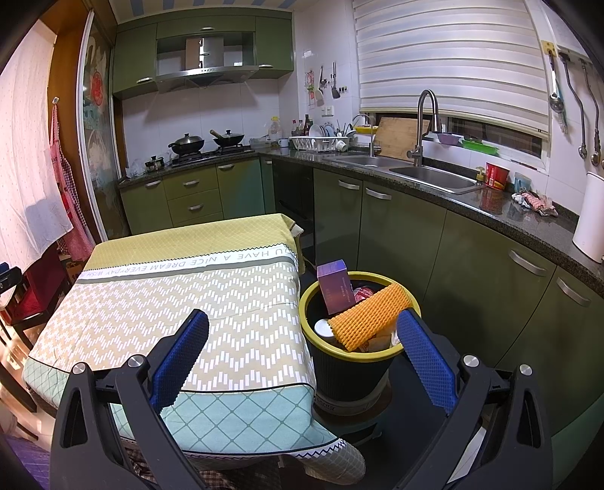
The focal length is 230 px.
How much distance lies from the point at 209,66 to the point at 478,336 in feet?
8.414

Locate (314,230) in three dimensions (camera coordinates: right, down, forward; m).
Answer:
(0.096, -0.109, 1.430)

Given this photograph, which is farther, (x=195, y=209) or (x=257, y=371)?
(x=195, y=209)

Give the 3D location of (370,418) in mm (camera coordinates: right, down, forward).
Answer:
(193, 462, 487)

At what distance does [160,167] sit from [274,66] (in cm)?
142.3

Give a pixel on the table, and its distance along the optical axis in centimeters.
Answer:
(158, 301), 36.9 centimeters

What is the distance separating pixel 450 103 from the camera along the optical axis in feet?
2.962

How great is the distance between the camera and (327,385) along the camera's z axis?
1.434 ft

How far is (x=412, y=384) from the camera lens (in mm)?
830

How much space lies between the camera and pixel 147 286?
1.348ft

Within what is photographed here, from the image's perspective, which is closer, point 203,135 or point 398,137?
point 398,137

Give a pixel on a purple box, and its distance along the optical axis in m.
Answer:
(335,287), 0.403 m

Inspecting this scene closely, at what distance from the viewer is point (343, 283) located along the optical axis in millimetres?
401

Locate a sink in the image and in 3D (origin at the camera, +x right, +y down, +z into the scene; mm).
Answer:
(426, 176), at (538, -302, 843)

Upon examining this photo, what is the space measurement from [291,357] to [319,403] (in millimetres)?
350

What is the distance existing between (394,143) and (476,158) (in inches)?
21.42

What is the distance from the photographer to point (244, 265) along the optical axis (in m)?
0.470

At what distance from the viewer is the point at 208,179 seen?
1.780 m

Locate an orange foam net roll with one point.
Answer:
[368,316]

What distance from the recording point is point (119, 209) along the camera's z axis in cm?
145.4

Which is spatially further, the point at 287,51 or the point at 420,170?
the point at 287,51
